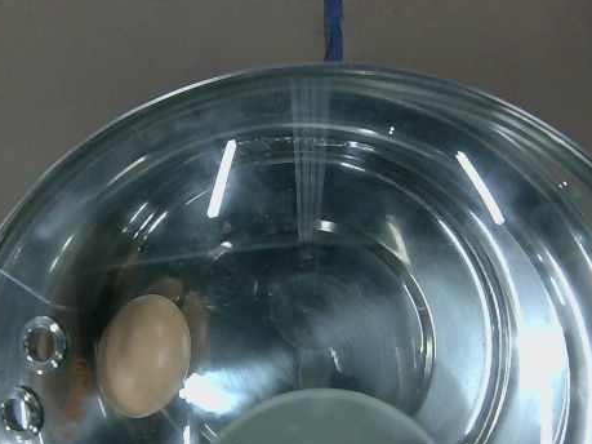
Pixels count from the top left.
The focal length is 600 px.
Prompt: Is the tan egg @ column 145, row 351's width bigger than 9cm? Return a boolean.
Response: false

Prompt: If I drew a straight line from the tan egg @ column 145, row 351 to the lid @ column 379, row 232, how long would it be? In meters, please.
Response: 0.120m

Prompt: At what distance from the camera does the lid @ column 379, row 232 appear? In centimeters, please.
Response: 27.5cm

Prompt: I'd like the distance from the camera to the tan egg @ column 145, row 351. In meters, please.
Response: 0.274m

